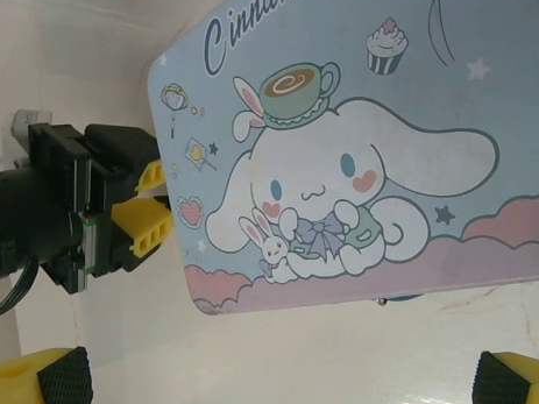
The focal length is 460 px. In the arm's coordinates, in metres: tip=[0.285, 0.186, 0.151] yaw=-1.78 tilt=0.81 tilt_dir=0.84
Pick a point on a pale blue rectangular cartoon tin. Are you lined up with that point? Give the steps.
Pale blue rectangular cartoon tin: pixel (395, 104)
Where the gripper would land if it went straight down: (422, 302)
Gap right in the picture: about -0.010 m
Gap up in the picture: about 0.061 m
Picture right, in the arm's axes = (cos(yaw), sin(yaw)) = (cos(-1.78), sin(-1.78)) = (-0.208, -0.978)
Picture up, in the arm's axes = (-sin(yaw), cos(yaw)) = (0.978, -0.208)
Move = gap right * picture right + gap up * picture up = -0.010 * (-0.208, -0.978) + 0.061 * (0.978, -0.208) = (0.062, -0.003) m
Goal = tip + move = (0.285, 0.186) + (0.062, -0.003) = (0.347, 0.183) m
Length of the move = sqrt(0.062^2 + (-0.003)^2) = 0.062 m
Lined up (within 0.02 m)? 0.062 >= 0.02, so no
